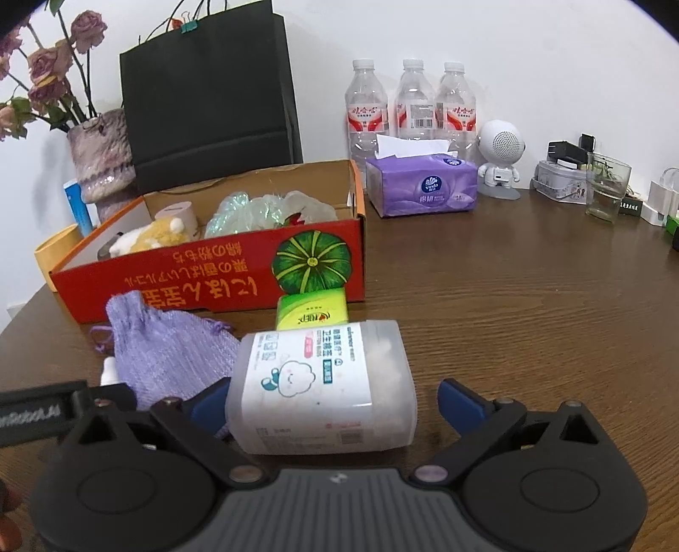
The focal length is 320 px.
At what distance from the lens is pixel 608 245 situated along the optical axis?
303 mm

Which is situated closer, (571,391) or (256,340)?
(256,340)

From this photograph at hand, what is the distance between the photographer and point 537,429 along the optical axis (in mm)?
72

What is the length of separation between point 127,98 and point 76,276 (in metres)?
0.30

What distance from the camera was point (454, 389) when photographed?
117mm

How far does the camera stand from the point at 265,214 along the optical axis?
0.31 m

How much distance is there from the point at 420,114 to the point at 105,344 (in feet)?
1.62

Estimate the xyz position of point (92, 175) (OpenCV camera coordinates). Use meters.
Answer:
(-0.403, -0.214, 0.365)

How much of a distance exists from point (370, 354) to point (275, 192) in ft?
1.14

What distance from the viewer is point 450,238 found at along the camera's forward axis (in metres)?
0.33

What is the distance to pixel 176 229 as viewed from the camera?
0.30 meters

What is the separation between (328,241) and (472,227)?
22.4 centimetres

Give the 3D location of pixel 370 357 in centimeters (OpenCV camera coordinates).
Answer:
(1.2, 1.9, 11.6)

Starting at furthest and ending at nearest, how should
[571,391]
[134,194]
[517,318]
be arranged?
[134,194], [517,318], [571,391]

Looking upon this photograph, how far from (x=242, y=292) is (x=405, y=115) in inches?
14.24

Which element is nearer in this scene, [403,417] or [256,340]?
[403,417]

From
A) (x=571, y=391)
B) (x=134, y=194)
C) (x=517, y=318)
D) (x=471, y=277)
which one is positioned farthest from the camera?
(x=134, y=194)

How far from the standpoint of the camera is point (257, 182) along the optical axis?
39.5 cm

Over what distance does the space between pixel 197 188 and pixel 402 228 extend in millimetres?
289

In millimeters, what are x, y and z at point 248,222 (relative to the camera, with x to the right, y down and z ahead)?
(-92, -85, 304)

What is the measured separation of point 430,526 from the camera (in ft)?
0.14

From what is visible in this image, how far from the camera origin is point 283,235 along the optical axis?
0.688 ft

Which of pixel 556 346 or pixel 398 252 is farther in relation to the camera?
pixel 398 252
